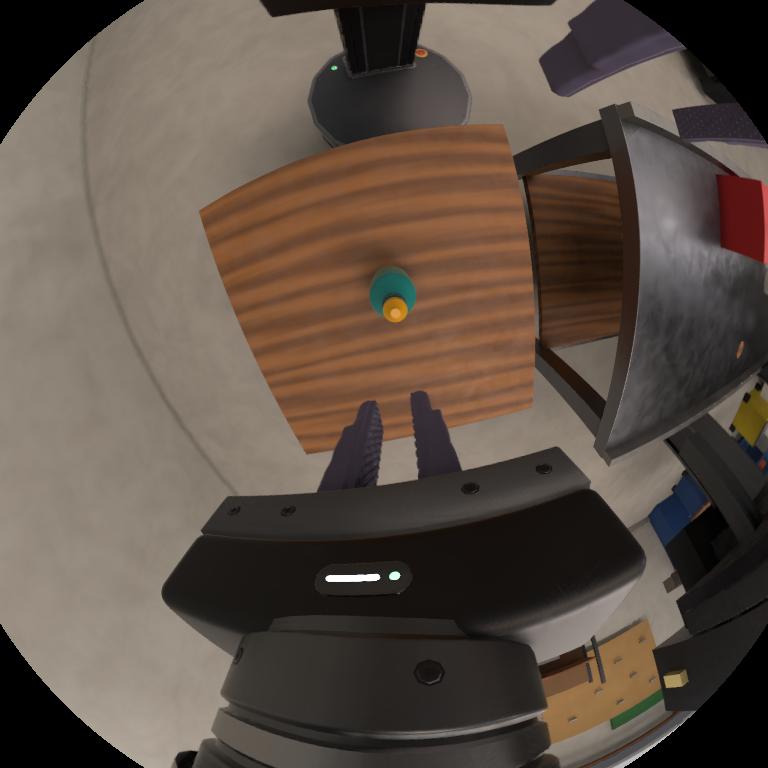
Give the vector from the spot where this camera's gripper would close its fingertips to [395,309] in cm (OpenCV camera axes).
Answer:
(0.5, -10.7, 12.8)

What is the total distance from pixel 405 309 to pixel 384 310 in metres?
0.03

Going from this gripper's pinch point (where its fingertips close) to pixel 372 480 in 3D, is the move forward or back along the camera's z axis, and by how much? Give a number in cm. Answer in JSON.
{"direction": "back", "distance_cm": 6.5}

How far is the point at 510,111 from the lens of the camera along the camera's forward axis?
2.315ft

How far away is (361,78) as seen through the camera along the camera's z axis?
52.0 centimetres

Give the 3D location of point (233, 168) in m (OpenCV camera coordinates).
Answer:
(-0.703, -1.006, 0.853)

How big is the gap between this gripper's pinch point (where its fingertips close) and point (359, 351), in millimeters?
387

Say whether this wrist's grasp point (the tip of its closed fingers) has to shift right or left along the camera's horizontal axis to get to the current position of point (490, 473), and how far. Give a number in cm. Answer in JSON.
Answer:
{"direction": "right", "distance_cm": 2.0}

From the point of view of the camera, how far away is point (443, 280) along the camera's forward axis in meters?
0.48

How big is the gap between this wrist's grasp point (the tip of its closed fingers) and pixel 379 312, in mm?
250

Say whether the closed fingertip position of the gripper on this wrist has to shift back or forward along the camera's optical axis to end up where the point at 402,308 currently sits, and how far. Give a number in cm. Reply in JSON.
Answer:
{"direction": "forward", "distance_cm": 13.4}

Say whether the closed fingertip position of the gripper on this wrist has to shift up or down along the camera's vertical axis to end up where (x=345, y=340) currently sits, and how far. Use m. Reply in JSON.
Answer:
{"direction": "up", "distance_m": 0.107}

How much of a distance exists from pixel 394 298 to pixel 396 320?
0.090 ft

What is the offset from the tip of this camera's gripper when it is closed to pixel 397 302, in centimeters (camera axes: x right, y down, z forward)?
(0.8, -11.7, 13.3)

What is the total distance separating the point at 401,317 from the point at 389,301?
0.080 feet

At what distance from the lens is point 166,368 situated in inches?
54.85

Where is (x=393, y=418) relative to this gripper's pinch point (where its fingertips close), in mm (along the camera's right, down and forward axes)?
(14, 63, 463)

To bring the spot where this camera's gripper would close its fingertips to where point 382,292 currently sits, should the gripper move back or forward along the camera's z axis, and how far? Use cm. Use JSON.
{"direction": "forward", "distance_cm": 18.3}

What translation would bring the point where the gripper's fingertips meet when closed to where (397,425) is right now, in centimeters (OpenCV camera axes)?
(2.4, 8.2, 47.4)

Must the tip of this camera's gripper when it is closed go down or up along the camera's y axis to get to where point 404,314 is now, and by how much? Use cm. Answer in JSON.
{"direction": "up", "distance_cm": 10.4}
